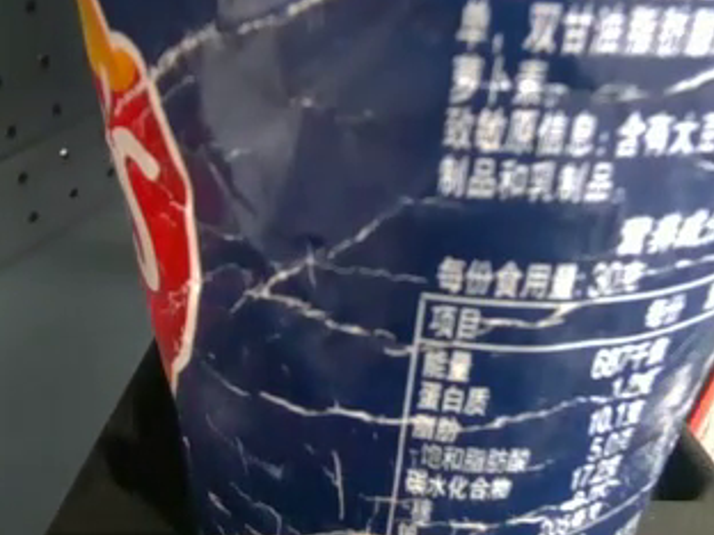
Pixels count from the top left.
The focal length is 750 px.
[INFO] the spot at (x=40, y=67) distance from viewpoint: 30.6 cm
[INFO] range to the spot at (x=207, y=424): 6.3 cm
[INFO] the spot at (x=1, y=5) distance to camera: 27.9 cm
[INFO] farther of the spot at (x=60, y=396) and the spot at (x=291, y=513): The spot at (x=60, y=396)
[INFO] the spot at (x=40, y=67)–the spot at (x=60, y=469) distance: 16.4 cm
[INFO] range the spot at (x=1, y=5) to the spot at (x=207, y=424): 27.2 cm
[INFO] the spot at (x=60, y=469)/the spot at (x=113, y=341) farther from lens: The spot at (x=113, y=341)
[INFO] d(the spot at (x=60, y=396), the spot at (x=291, y=513)): 26.6 cm
